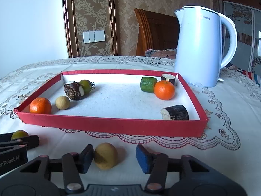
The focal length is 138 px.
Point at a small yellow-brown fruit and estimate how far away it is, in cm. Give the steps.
Position in the image: (105, 156)
Opposite edges: (105, 142), (105, 170)
Span in pixels = 170 - 142 = 28 px
Actual span ≈ 3.2 cm
Distance = focal length * actual span / span in pixels = 138 * 3.2 / 28 = 15.8 cm
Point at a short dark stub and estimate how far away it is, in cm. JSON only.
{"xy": [168, 78], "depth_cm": 27.5}
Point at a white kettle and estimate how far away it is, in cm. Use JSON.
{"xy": [199, 47], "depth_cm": 29.2}
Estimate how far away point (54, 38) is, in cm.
84.8
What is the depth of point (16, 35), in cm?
73.8
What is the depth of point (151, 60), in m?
0.566
